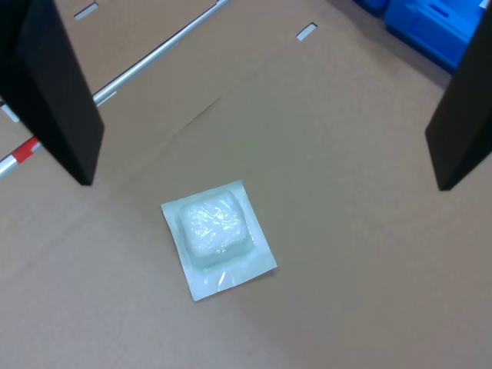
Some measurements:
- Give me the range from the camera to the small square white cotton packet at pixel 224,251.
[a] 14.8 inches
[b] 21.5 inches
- [a]
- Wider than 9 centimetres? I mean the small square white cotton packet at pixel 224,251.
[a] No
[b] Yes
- [a]
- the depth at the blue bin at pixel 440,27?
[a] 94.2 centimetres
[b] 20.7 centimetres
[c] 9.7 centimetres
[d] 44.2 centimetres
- [d]
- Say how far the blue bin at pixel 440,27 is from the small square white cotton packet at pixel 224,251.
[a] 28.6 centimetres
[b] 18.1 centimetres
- [a]
